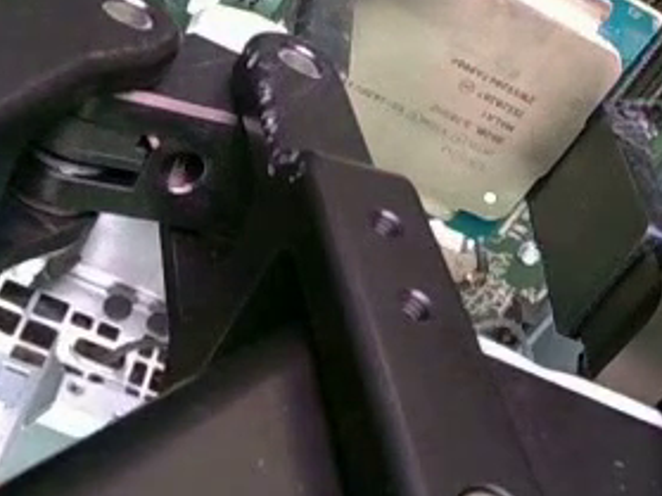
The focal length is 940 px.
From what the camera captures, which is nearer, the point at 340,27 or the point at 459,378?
the point at 459,378

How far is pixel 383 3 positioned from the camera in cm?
13.6

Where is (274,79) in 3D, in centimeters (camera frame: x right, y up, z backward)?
(-0.6, 1.9, -10.4)

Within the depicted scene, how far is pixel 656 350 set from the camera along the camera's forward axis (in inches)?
4.30

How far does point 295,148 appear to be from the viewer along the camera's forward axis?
0.307 feet

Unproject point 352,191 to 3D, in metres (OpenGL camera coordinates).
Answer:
(0.002, 0.005, -0.087)

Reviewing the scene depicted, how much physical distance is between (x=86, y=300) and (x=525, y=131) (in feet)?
0.784

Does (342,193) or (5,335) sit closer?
(342,193)

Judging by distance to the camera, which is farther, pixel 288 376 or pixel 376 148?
pixel 376 148

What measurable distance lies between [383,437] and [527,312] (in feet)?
0.886

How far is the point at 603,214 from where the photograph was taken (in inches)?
5.37

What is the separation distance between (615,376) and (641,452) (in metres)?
0.028

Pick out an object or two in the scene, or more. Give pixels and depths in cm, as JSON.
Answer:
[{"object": "cpu", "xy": [487, 84], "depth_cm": 14.3}]

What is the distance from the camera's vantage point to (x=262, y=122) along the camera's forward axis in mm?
98

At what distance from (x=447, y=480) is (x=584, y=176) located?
0.292 feet

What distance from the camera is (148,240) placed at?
1.120 ft

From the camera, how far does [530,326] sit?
32.7cm

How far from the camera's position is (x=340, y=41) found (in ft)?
0.398
